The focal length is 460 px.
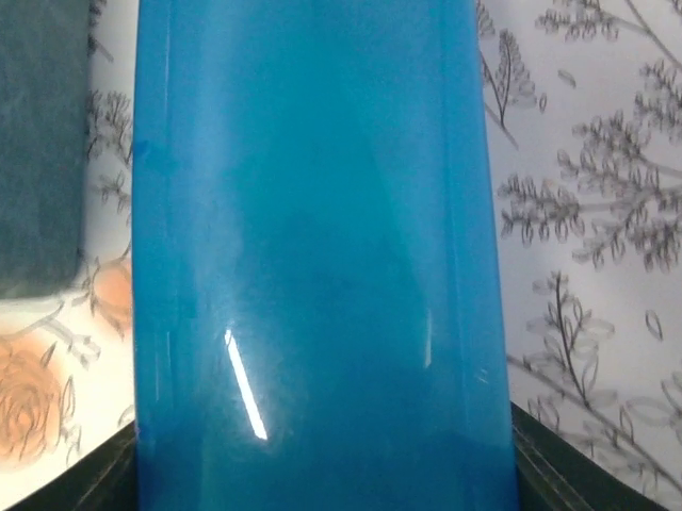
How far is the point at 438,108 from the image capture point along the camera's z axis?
0.257 ft

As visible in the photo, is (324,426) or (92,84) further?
(92,84)

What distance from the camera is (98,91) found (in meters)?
0.115

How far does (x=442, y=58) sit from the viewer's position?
0.079 meters

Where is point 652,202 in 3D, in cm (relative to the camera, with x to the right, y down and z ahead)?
(6.8, -1.2, 10.2)

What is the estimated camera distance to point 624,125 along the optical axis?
105 mm

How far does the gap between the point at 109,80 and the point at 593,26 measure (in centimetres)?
11.9

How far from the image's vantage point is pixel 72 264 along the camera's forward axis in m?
0.105

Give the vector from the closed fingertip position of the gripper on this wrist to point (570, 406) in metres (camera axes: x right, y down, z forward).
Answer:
(0.050, -0.003, 0.003)

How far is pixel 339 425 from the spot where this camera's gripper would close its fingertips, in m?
0.026

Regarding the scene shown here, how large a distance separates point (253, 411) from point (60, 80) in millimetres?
87

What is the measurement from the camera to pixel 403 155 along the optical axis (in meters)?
0.077

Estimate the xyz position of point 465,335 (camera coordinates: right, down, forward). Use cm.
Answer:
(2.0, 1.3, 7.3)

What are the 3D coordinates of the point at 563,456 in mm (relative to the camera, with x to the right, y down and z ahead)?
(32, 29, 65)

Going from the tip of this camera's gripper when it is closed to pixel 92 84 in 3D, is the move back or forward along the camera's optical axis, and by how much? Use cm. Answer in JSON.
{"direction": "forward", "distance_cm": 2.0}

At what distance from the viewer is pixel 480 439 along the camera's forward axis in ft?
0.233

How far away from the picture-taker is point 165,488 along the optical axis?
6.9 cm

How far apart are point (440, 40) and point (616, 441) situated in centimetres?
8.8

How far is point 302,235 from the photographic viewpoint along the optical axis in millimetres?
74

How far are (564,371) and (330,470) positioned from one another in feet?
0.190

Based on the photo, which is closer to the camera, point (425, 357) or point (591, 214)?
point (425, 357)

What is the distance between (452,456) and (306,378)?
0.026m

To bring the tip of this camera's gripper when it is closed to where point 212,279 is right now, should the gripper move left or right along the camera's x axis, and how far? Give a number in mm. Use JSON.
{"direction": "left", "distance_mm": 19}

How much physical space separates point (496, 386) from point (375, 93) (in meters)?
0.052
